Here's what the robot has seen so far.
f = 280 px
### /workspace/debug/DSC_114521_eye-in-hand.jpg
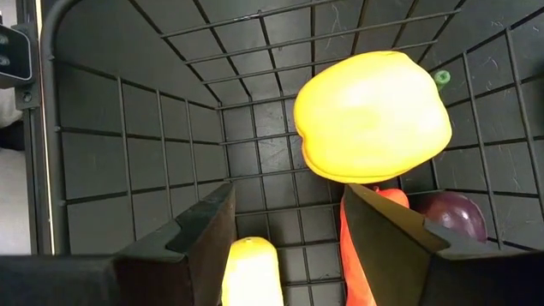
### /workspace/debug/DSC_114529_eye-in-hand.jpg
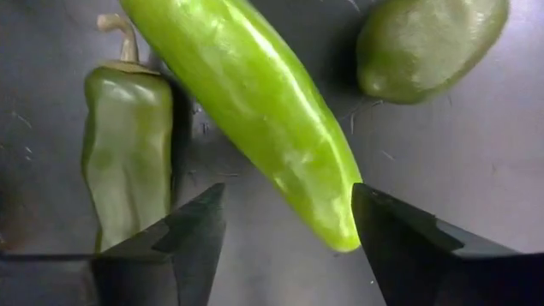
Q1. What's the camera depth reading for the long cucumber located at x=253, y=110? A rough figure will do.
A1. roughly 0.12 m

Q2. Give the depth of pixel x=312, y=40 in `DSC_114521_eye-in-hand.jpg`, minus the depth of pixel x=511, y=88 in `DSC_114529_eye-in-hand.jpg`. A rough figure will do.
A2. -0.03 m

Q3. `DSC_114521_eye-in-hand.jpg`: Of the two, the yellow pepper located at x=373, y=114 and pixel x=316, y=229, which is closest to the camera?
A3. the yellow pepper located at x=373, y=114

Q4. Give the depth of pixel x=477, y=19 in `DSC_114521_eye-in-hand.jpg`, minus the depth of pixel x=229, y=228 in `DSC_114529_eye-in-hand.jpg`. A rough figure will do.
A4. 0.04 m

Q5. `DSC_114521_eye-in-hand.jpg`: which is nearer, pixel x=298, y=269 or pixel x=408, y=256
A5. pixel x=408, y=256

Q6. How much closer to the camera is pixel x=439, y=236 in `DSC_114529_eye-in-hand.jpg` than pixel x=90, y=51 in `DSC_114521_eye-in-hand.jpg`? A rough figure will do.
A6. 0.18 m

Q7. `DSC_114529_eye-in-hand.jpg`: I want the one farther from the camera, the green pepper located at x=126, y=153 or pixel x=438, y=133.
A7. pixel x=438, y=133

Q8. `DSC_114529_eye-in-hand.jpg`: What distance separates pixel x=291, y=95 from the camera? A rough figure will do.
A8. roughly 0.12 m

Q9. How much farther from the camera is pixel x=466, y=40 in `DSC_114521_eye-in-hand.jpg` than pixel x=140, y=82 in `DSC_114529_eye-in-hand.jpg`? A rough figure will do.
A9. 0.09 m

